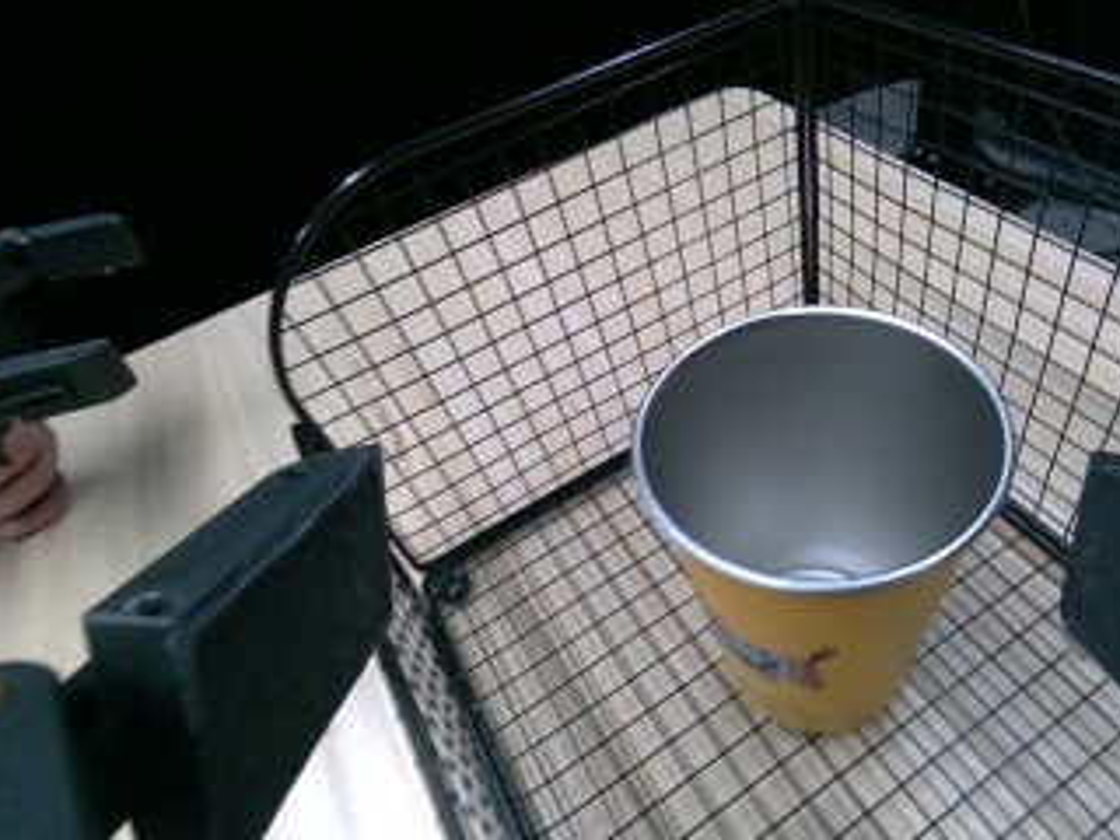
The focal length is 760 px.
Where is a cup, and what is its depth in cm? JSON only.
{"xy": [824, 446], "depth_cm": 23.9}
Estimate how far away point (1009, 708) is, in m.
0.238
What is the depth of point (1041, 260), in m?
0.371
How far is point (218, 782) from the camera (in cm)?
6.0
